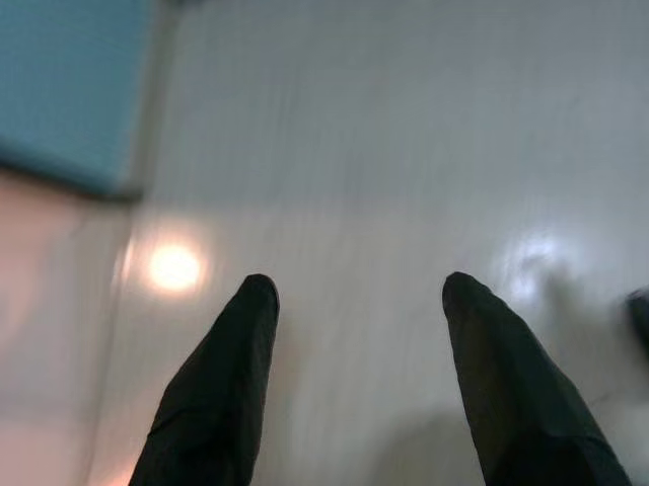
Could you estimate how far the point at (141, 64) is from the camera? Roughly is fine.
83 centimetres
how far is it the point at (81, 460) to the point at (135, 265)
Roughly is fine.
43 centimetres
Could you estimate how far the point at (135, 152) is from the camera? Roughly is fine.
85 centimetres
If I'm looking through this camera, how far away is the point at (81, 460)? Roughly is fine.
88 centimetres
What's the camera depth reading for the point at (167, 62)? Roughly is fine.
87 centimetres
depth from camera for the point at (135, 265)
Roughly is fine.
87 centimetres
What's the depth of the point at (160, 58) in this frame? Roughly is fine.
87 centimetres
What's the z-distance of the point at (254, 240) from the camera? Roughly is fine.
80 centimetres
